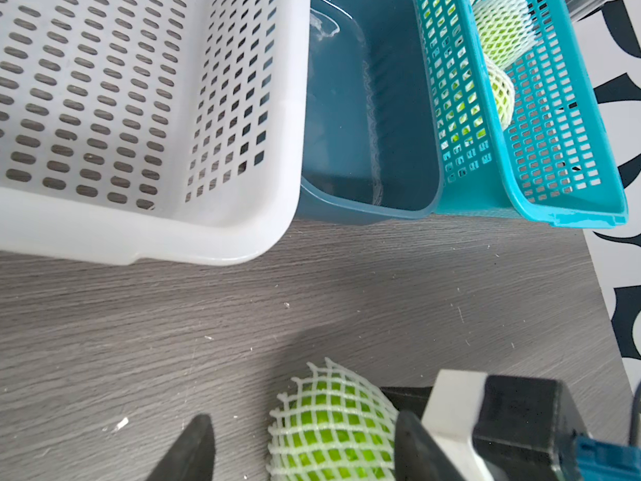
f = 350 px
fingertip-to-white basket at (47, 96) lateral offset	14.7 cm left
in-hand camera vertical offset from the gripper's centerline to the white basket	6.5 cm up
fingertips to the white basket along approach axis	15.5 cm
